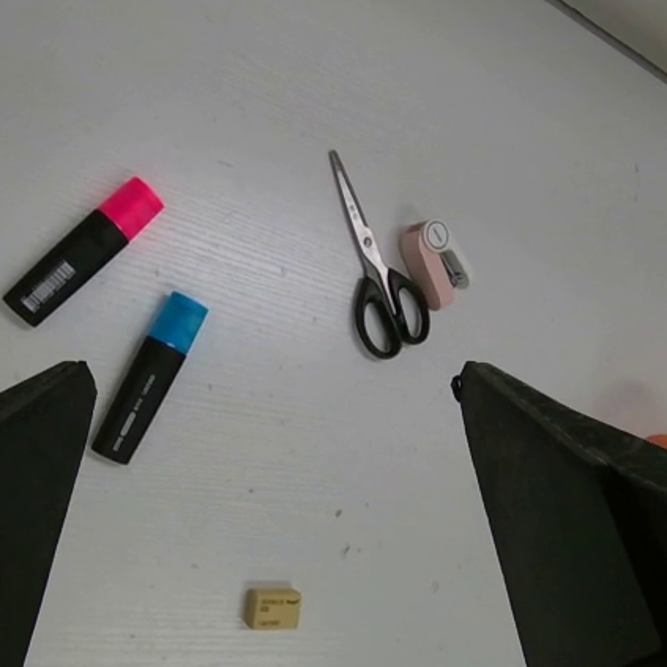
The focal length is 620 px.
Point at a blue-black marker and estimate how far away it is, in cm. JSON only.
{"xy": [163, 352], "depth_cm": 36.3}
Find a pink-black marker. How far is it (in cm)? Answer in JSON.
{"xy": [103, 234], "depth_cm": 35.2}
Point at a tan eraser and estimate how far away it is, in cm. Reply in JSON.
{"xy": [272, 609], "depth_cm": 38.9}
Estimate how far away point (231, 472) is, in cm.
39.4
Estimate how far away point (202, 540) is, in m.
0.382
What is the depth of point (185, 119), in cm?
39.9
